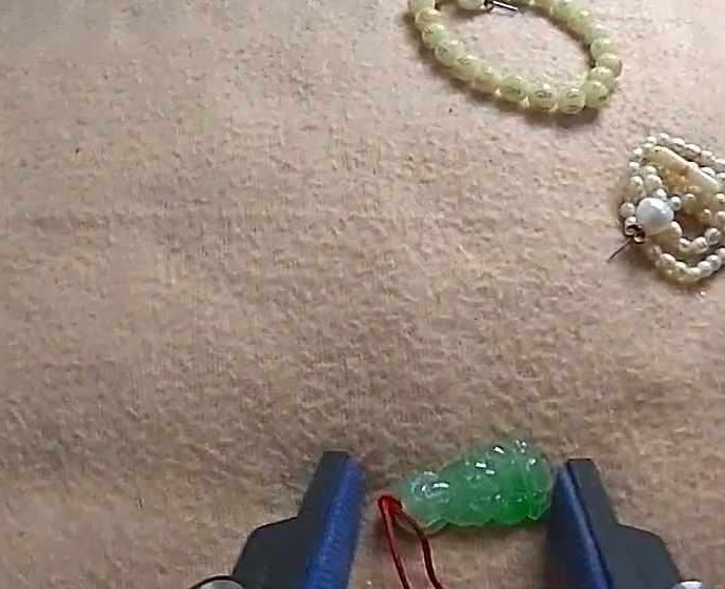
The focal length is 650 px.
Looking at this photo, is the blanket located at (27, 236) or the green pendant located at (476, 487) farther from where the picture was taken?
As for the blanket located at (27, 236) and the green pendant located at (476, 487), the farther away is the blanket.

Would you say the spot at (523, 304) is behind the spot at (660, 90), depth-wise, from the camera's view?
No.

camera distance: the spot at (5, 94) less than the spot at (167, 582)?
No.

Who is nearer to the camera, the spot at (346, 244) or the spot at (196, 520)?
In the comparison between the spot at (346, 244) and the spot at (196, 520), the closer to the camera is the spot at (196, 520).

